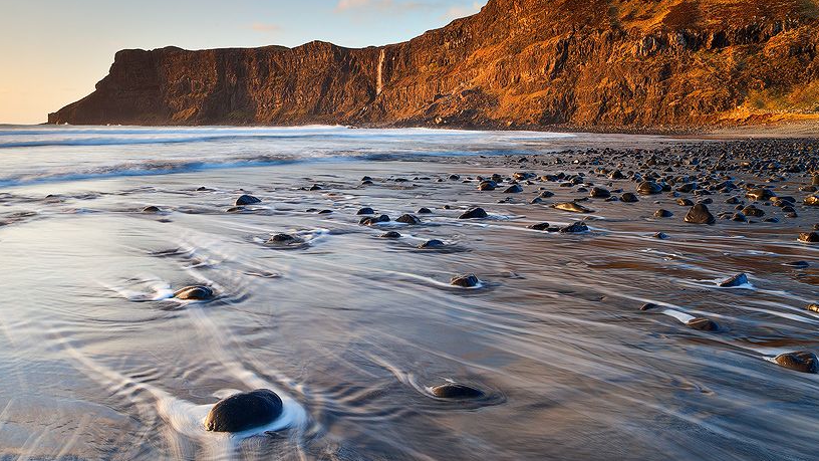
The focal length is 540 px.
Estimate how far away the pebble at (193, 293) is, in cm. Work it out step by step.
Opposite edges: (173, 294), (214, 294)
Real span ≈ 24.3 cm
Span in pixels = 214 − 173 = 41 px
Distance from the camera = focal length × real span / span in pixels = 540 × 24.3 / 41 = 320.0 cm
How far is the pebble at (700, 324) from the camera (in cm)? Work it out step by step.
Opposite edges: (685, 322), (719, 328)
Real span ≈ 16.7 cm
Span in pixels = √((719 − 685)² + (328 − 322)²) = 35 px
Distance from the camera = focal length × real span / span in pixels = 540 × 16.7 / 35 = 257.7 cm
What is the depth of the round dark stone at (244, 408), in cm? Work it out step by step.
Opposite edges: (204, 421), (282, 402)
Real span ≈ 26.1 cm
Span in pixels = √((282 − 204)² + (421 − 402)²) = 80 px
Distance from the camera = focal length × real span / span in pixels = 540 × 26.1 / 80 = 176.2 cm
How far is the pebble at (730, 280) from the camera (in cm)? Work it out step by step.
Opposite edges: (717, 285), (747, 277)
Real span ≈ 19.5 cm
Span in pixels = √((747 − 717)² + (285 − 277)²) = 31 px
Distance from the camera = focal length × real span / span in pixels = 540 × 19.5 / 31 = 339.7 cm
